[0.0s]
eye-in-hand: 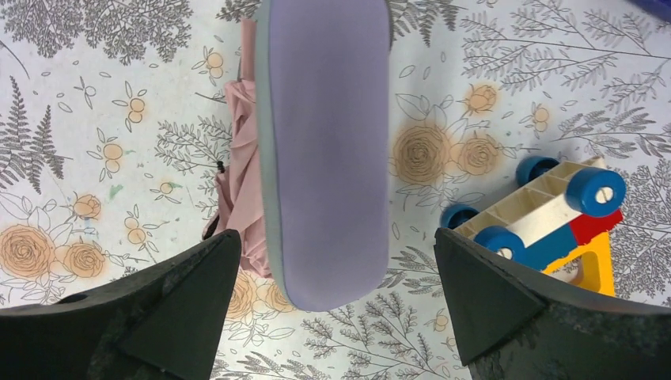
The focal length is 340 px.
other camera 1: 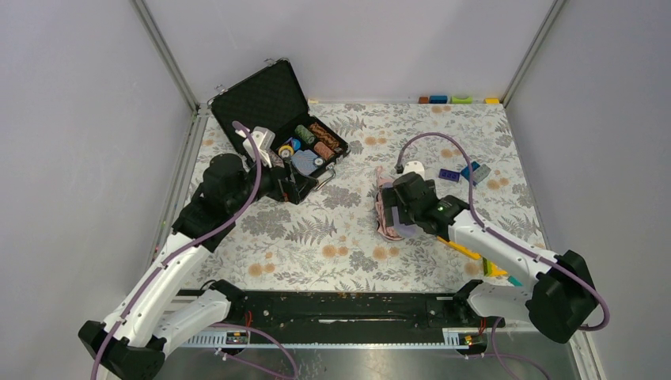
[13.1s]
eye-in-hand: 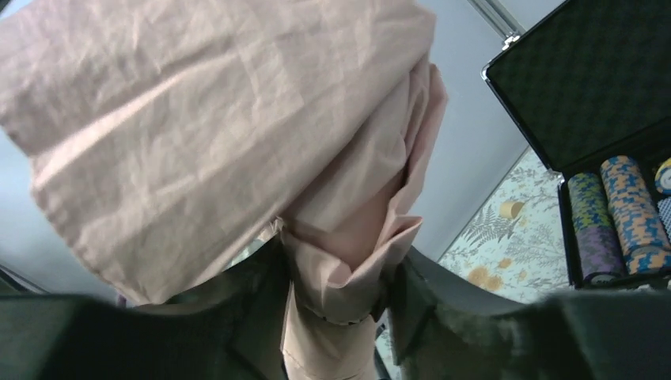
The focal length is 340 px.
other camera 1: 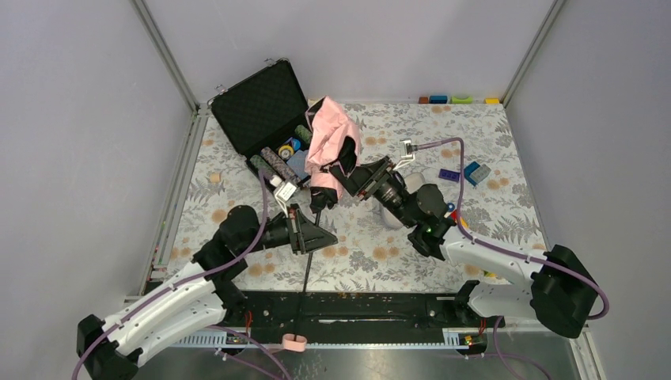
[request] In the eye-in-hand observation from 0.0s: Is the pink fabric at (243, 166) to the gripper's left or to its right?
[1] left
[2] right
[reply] 1
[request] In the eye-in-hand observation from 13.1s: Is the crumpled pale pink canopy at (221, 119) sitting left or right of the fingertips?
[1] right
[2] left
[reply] 2
